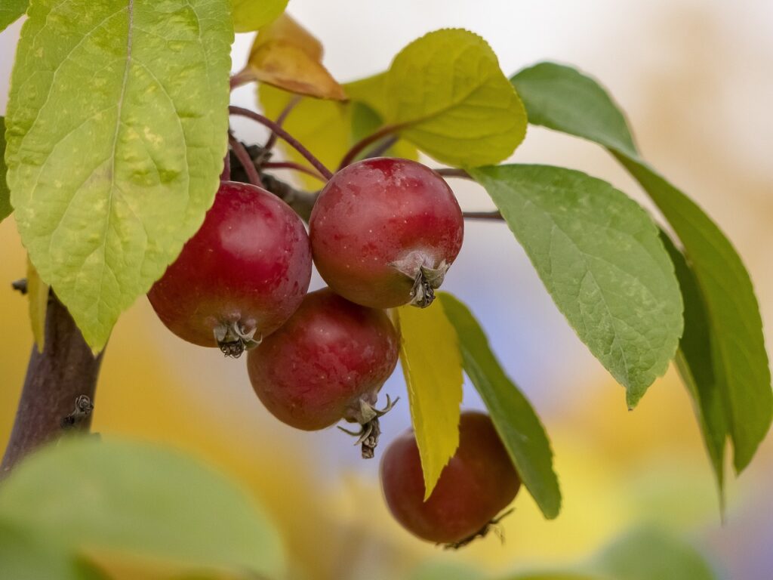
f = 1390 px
viewer distance to the yellowing leaf at <431, 386>: 0.235 m
how much farther the green leaf at <700, 364> is than the red crabapple at <235, 271>: 0.075 m
camera depth of pixel <331, 381>: 0.219 m
